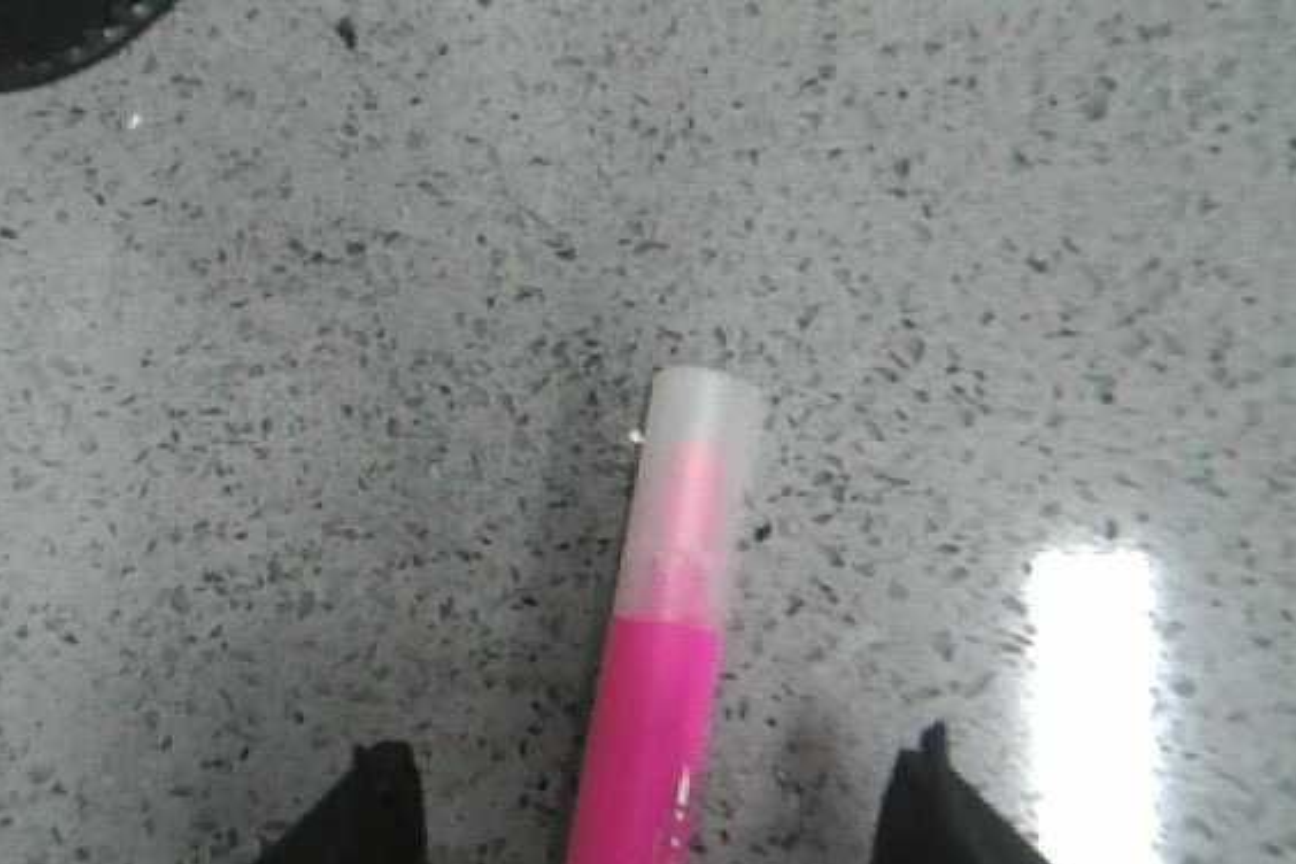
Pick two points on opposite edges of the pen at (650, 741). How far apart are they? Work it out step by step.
True span ≈ 1.5 cm
Opposite edges: (588, 730), (701, 750)
Span in pixels = √((701 − 588)² + (750 − 730)²) = 115 px
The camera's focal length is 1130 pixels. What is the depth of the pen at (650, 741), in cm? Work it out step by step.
Depth = focal length × true span / span in pixels = 1130 × 1.5 / 115 = 14.7 cm
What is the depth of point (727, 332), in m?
0.167
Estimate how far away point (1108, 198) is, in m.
0.162
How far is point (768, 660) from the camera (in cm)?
16.0
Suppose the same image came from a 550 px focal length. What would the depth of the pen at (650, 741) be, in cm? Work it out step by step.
Depth = focal length × true span / span in pixels = 550 × 1.5 / 115 = 7.2 cm
